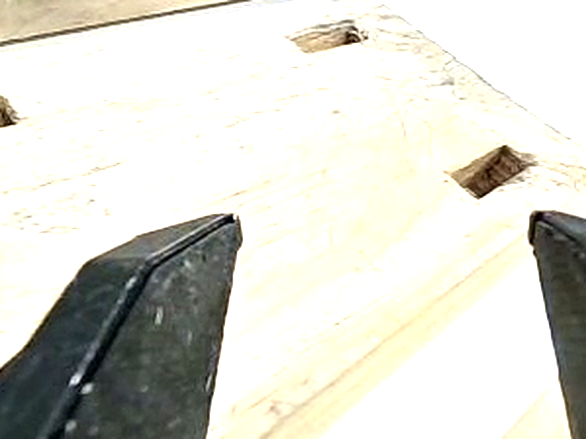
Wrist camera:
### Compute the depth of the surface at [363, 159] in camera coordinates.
19.0 cm

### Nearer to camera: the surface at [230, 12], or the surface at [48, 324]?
the surface at [48, 324]

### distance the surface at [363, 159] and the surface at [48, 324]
13.3 cm

